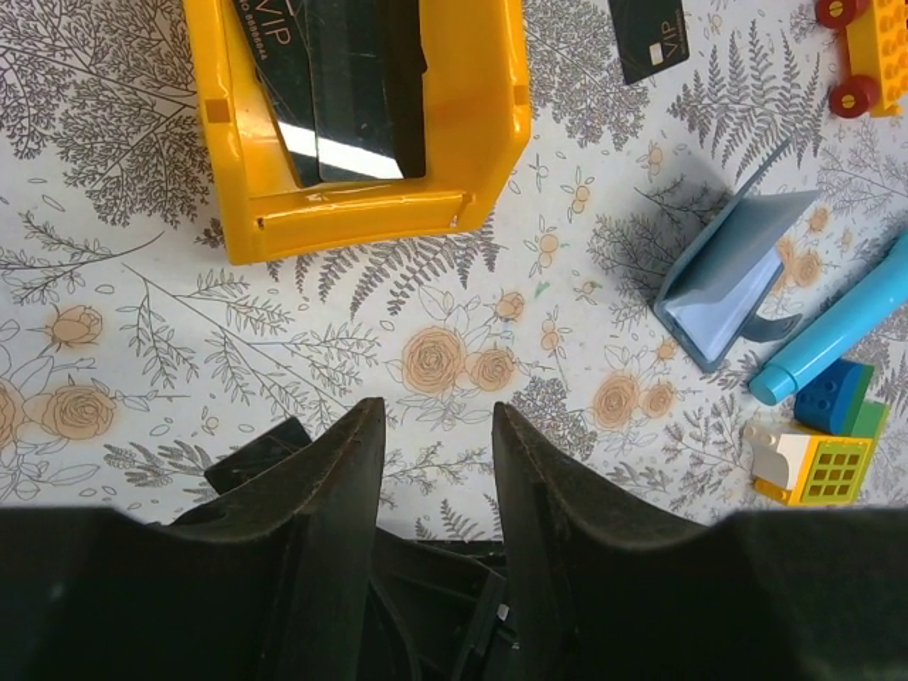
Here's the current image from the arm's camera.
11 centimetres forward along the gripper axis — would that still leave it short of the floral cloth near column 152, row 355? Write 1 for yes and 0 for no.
0
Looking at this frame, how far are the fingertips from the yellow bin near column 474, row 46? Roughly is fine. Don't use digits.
sixteen centimetres
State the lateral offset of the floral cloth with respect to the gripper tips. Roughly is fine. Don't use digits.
left by thirteen centimetres
